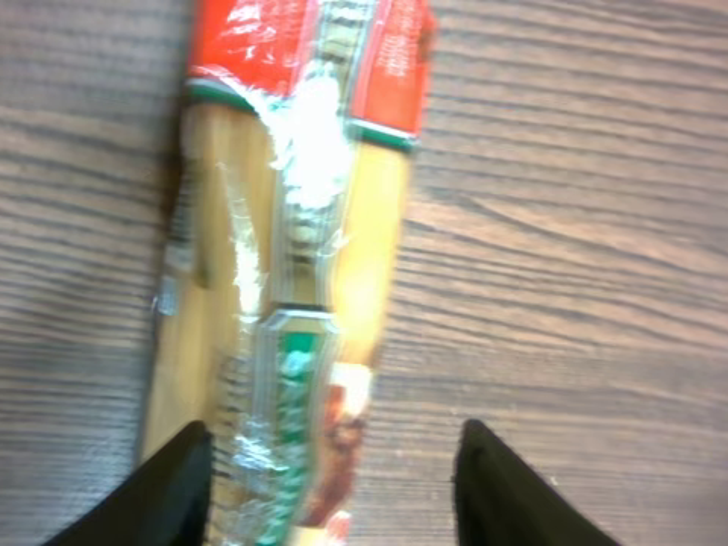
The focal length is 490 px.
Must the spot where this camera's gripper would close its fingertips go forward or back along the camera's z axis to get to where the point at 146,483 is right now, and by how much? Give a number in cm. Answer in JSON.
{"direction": "back", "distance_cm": 2.6}

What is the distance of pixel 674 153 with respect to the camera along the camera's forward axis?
22.5 centimetres

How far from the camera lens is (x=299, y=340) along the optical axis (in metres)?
0.12

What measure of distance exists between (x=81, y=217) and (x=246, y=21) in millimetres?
85

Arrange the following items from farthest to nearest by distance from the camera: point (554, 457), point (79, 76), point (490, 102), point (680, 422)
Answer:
point (680, 422), point (554, 457), point (490, 102), point (79, 76)

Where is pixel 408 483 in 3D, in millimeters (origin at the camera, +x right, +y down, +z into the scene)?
(18, 87, 205)

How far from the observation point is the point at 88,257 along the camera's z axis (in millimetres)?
153

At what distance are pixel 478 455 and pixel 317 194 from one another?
6.7 centimetres

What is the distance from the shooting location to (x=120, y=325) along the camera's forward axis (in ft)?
0.52

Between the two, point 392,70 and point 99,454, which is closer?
point 392,70

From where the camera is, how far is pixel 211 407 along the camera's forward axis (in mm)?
118

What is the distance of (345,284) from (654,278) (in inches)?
6.79

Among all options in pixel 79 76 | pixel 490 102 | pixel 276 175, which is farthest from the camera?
pixel 490 102

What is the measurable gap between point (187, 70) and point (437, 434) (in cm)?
16.6

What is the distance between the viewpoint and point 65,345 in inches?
6.08

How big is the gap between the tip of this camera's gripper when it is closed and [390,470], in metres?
0.12

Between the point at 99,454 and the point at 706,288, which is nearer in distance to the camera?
the point at 99,454

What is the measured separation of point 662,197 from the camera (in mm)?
226

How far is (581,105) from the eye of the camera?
20.6 centimetres

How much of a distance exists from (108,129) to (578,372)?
21.1 cm

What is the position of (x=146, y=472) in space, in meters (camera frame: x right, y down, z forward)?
(-0.033, 0.030, 0.072)

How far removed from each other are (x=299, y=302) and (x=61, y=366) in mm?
95

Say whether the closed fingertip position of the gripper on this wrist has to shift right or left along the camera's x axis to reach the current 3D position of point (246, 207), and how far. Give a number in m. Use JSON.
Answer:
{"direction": "left", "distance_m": 0.019}

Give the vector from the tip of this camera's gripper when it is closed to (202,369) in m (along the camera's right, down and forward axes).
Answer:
(-0.032, -0.010, 0.024)

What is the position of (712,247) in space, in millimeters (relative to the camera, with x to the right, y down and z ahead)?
(161, -12, 240)

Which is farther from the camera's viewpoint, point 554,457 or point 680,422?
point 680,422

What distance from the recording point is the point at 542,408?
22.1 cm
